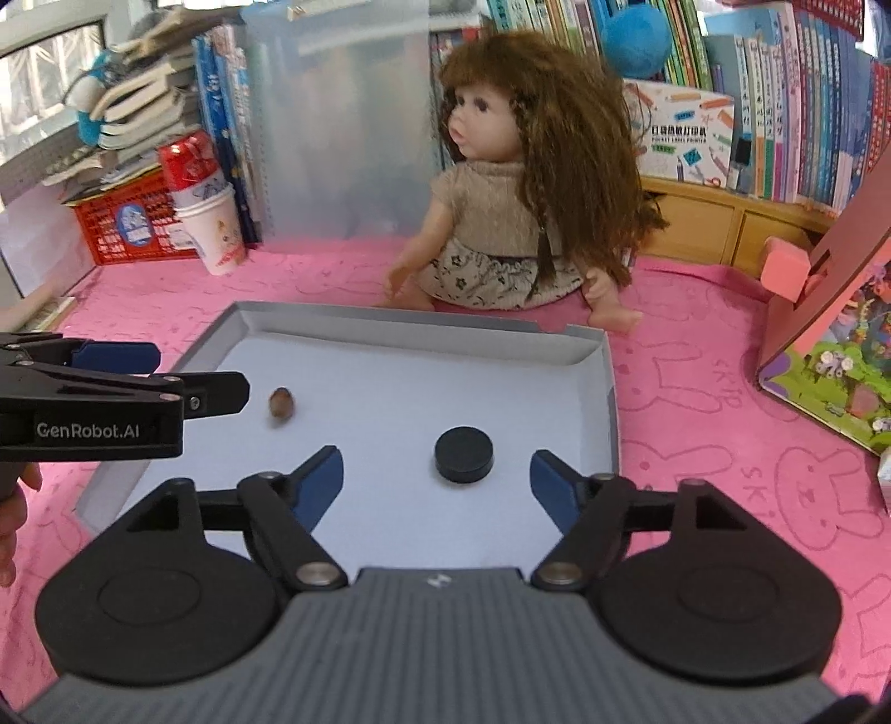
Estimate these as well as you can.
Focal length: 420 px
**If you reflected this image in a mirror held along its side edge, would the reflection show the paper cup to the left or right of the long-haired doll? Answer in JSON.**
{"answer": "right"}

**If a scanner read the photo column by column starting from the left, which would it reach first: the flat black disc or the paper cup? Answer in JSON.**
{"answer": "the paper cup"}

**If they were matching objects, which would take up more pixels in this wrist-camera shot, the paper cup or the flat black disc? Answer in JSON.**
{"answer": "the flat black disc"}

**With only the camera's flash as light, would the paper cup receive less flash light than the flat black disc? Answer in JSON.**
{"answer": "yes"}

